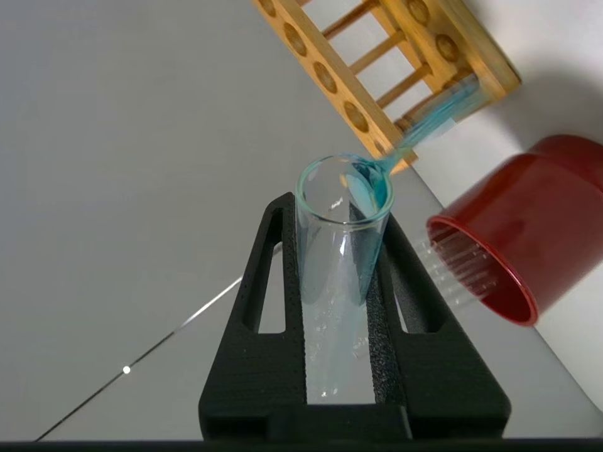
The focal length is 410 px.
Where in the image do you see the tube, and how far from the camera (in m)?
[335, 263], 0.103 m

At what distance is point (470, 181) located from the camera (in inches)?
14.40

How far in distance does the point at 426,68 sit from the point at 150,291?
34.5 centimetres

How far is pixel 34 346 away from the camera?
42.7cm

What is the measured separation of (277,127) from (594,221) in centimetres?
31.0

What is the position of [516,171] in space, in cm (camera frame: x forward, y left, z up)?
(23.0, -12.2, 3.1)

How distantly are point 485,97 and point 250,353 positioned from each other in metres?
0.23

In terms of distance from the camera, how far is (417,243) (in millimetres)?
457

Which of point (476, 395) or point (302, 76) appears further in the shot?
point (302, 76)

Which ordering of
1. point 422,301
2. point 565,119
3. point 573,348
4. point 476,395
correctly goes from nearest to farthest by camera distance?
point 476,395, point 422,301, point 565,119, point 573,348

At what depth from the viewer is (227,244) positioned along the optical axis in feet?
1.44

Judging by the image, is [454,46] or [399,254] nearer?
[399,254]

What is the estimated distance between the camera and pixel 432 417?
0.213ft

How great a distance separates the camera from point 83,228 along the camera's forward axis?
1.402 feet

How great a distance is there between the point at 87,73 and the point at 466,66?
0.38 metres

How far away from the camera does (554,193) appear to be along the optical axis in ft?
0.69

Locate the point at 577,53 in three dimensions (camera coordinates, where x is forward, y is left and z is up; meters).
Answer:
(0.195, -0.133, 0.083)

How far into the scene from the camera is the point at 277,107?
439 mm
